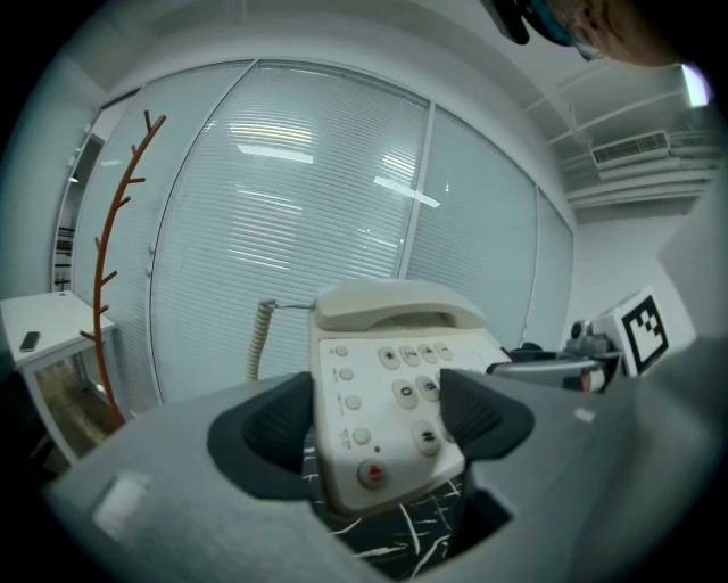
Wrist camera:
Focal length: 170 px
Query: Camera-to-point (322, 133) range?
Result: 586 mm, roughly.
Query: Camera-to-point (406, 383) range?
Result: 94 mm, roughly.
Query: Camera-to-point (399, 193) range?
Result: 698 mm, roughly.
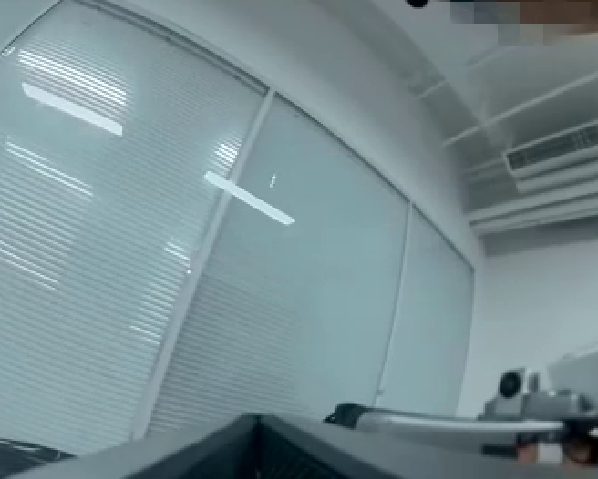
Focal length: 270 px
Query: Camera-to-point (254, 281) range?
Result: 1044 mm, roughly.
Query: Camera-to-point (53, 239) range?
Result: 645 mm, roughly.
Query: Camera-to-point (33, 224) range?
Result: 612 mm, roughly.
